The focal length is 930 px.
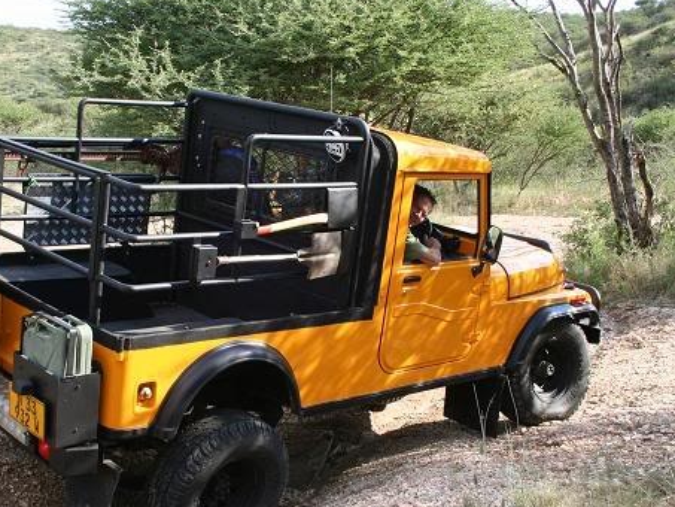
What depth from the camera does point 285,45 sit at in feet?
38.9

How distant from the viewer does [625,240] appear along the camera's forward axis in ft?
34.5

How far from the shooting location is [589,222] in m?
11.6

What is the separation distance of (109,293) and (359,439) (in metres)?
1.97

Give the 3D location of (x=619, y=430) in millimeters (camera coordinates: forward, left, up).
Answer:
(5774, -1710, -1078)

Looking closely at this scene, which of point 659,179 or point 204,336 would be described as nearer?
point 204,336

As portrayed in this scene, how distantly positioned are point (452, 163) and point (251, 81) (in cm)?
736

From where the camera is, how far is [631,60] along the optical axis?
44032mm

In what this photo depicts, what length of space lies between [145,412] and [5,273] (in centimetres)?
168

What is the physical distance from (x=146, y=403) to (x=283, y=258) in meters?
0.94

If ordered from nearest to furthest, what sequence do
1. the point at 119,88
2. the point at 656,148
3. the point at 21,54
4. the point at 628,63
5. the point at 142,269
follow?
the point at 142,269, the point at 119,88, the point at 656,148, the point at 628,63, the point at 21,54

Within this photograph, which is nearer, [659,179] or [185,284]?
[185,284]

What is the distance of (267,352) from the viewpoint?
435cm

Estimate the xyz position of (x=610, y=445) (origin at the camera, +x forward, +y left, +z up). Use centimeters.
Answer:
(543, -156, -110)

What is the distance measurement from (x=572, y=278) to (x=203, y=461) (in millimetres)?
6885

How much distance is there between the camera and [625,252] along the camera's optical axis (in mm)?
10311

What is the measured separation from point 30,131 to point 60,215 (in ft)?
89.2

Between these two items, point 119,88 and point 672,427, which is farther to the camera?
point 119,88

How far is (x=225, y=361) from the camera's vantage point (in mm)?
4173

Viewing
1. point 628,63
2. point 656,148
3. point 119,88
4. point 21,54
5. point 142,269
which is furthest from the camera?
point 21,54

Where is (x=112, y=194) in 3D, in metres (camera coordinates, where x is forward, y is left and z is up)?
(5.75, 1.41, 0.37)

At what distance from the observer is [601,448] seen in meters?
5.39

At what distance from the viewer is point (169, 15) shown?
12501 mm
